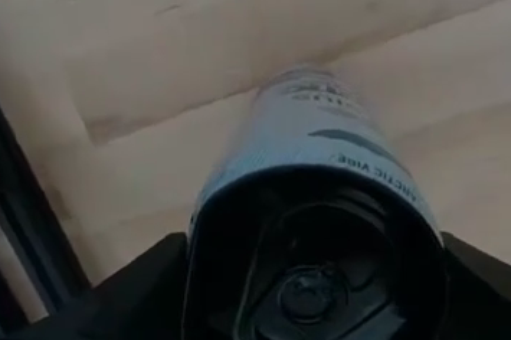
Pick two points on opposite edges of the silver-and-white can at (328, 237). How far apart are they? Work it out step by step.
Real span ≈ 4.9 cm
Opposite edges: (189, 230), (442, 244)
Span in the image = √((442 − 189)² + (244 − 230)²) = 253 px
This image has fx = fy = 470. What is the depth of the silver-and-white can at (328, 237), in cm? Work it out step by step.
Distance from the camera = focal length × real span ÷ span in the image = 470 × 4.9 ÷ 253 = 9.1 cm
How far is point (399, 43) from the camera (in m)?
0.220
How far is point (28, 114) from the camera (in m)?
0.254
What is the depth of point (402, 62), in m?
0.223
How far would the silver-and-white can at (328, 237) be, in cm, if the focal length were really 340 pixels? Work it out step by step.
Distance from the camera = focal length × real span ÷ span in the image = 340 × 4.9 ÷ 253 = 6.6 cm
